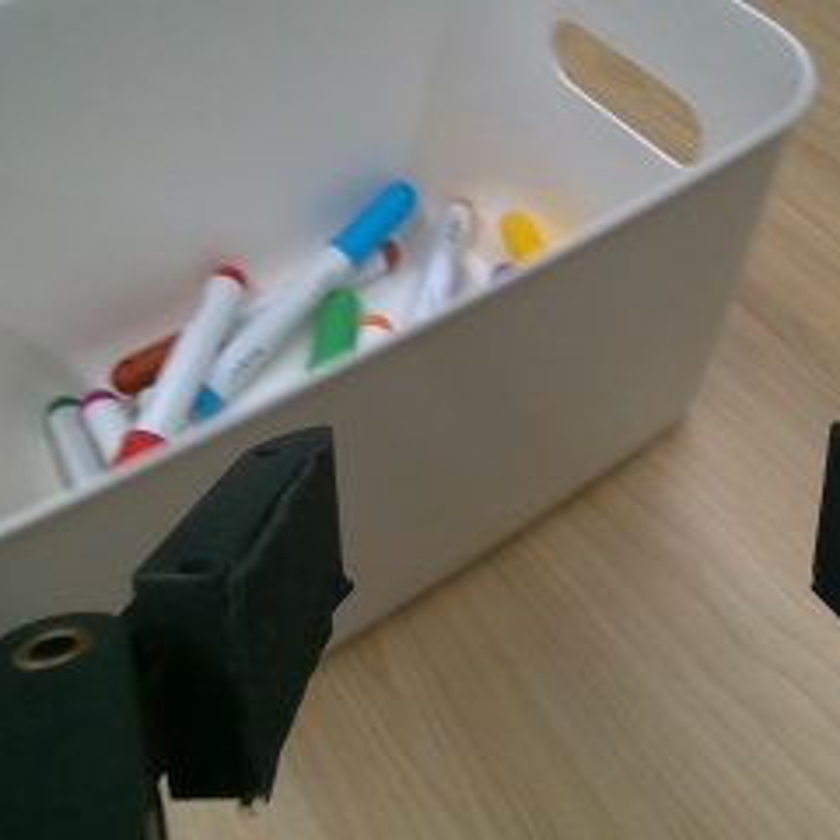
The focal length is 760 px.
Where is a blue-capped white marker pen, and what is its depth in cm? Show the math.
Position in the image: (264, 334)
Opposite edges: (198, 406), (409, 182)
Span in pixels = √((409 - 198)² + (406 - 182)²) = 308 px
Physical span ≈ 13.7 cm
Depth = focal length · physical span / span in pixels = 760 · 13.7 / 308 = 33.8 cm
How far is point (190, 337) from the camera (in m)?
0.307
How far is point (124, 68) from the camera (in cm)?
25.0
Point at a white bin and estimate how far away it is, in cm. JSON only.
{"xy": [43, 152], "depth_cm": 25.2}
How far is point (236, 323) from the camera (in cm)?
32.3
